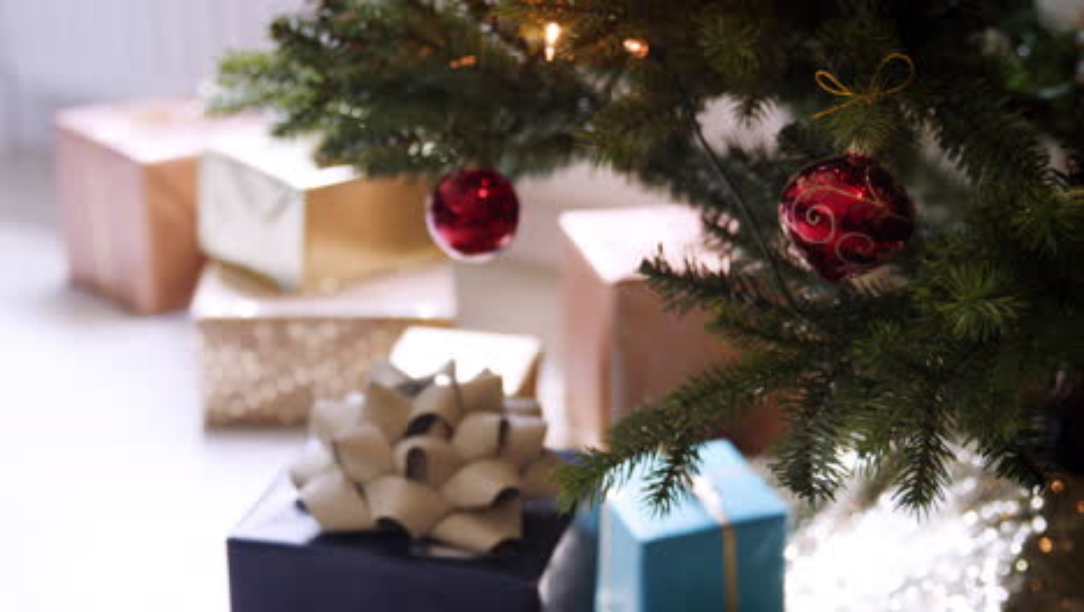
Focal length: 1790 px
sensor-to-red glitter bauble located at (846, 216) distance: 861 mm.
width of the red glitter bauble located at (846, 216) in scene: 65 mm.
